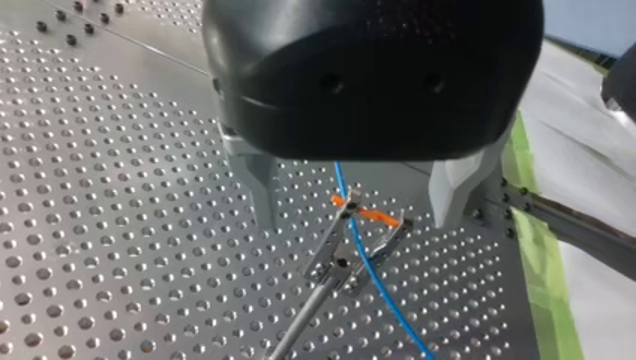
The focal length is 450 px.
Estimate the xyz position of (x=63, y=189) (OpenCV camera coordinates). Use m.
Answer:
(-0.193, -0.003, 0.340)

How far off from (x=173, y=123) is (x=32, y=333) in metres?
0.22

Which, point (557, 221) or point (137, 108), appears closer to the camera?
point (137, 108)

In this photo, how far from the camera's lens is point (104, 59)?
45.3cm

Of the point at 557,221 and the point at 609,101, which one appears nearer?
the point at 557,221

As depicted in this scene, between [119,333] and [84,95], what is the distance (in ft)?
0.76

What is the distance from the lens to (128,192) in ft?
1.20

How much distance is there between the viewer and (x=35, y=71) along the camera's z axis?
0.41m

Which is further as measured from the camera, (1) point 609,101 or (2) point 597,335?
(1) point 609,101

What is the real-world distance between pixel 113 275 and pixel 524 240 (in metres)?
0.41

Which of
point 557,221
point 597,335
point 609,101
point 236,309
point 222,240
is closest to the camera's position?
point 236,309

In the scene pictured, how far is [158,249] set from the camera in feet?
1.10

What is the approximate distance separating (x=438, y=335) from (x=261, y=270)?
15.5 cm

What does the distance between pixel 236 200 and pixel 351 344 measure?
0.503 feet

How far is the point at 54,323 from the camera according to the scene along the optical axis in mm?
278

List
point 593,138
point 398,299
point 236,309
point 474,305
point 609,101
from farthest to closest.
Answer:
point 609,101, point 593,138, point 474,305, point 398,299, point 236,309

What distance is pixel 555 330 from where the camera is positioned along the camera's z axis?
0.43m

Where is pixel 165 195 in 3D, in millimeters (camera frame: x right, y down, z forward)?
(-128, 1, 371)

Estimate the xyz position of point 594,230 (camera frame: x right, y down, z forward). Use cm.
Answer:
(34.8, 4.6, 58.7)

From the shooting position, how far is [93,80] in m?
0.43

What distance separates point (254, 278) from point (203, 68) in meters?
0.27

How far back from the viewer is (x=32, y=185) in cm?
33.3

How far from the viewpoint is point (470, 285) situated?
0.43m
